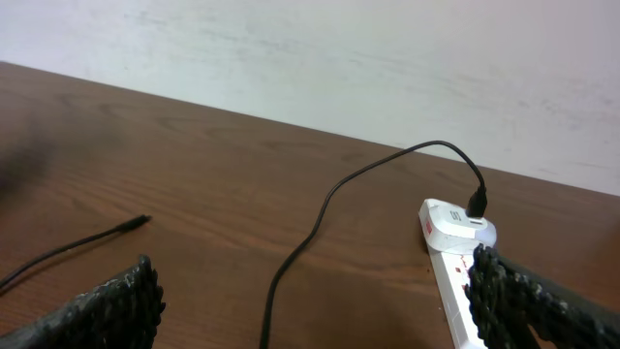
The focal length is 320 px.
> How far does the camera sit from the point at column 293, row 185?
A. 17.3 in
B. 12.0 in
A. 17.3 in
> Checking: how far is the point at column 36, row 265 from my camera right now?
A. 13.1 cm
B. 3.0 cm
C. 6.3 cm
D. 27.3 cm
D. 27.3 cm
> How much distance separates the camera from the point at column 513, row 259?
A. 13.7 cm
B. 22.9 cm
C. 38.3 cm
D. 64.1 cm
C. 38.3 cm
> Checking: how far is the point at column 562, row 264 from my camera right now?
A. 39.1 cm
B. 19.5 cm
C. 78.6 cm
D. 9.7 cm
A. 39.1 cm
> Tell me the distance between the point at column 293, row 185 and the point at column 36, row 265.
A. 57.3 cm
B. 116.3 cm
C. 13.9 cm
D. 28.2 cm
D. 28.2 cm
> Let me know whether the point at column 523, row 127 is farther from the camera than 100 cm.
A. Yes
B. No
B. No
